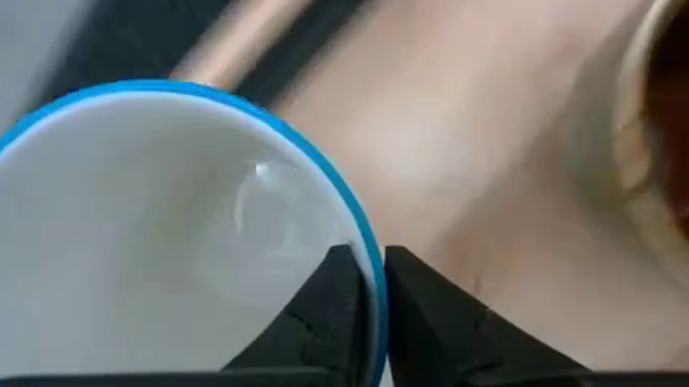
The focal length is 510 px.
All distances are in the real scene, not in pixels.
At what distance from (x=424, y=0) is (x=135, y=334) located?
20.8 cm

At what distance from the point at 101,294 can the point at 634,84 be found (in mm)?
141

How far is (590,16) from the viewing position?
24.5cm

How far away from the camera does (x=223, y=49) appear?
0.28m

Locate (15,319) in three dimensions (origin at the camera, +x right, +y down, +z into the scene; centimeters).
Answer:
(-7.4, 2.9, 11.2)

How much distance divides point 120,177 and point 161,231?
0.91 inches

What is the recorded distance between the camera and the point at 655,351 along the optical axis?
227 mm

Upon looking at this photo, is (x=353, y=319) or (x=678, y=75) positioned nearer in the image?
(x=353, y=319)

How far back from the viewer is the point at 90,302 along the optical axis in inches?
5.02

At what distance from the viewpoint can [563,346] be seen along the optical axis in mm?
236

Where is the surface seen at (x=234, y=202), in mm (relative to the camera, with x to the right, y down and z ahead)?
(-31, 3, 144)

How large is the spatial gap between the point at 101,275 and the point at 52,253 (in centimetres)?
1.5

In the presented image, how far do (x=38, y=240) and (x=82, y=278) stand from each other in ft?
0.05

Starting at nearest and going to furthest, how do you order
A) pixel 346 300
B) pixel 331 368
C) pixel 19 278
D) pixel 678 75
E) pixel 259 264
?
pixel 331 368, pixel 346 300, pixel 19 278, pixel 259 264, pixel 678 75

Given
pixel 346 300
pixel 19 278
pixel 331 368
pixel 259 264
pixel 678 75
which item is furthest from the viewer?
pixel 678 75

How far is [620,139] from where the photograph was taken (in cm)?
12.2

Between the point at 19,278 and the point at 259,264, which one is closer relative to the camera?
the point at 19,278

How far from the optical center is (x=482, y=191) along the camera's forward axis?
0.25 meters

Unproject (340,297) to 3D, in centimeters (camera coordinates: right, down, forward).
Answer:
(-0.1, 1.6, 8.0)

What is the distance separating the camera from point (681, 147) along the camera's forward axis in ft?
0.75

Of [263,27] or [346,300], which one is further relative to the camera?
[263,27]

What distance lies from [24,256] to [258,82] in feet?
0.58

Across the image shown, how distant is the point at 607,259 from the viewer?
23.5cm
